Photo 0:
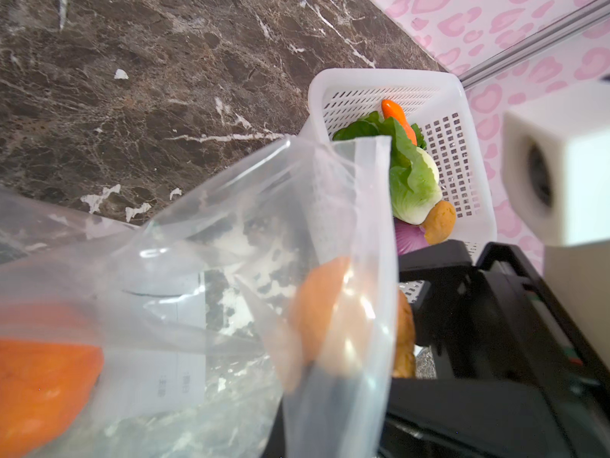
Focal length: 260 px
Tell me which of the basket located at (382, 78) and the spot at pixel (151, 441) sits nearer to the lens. the spot at pixel (151, 441)
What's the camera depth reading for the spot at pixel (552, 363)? 0.082 meters
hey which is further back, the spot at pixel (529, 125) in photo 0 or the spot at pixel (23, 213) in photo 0 the spot at pixel (23, 213) in photo 0
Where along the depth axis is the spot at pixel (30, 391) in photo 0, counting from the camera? 0.138 meters
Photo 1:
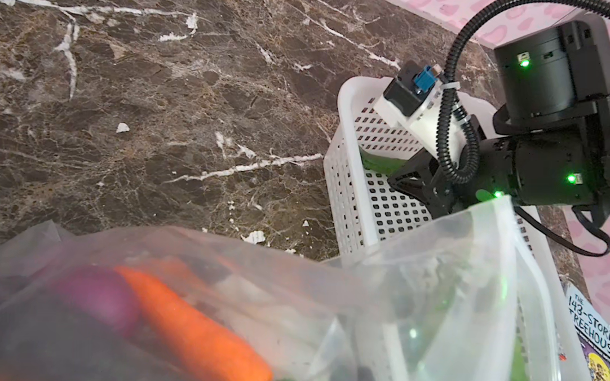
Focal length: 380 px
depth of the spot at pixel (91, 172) 0.333 meters
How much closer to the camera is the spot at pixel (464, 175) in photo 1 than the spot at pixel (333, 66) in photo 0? 0.091 meters
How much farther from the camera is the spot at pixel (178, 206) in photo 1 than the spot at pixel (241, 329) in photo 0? 0.108 meters
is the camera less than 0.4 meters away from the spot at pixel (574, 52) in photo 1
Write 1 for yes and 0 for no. 1
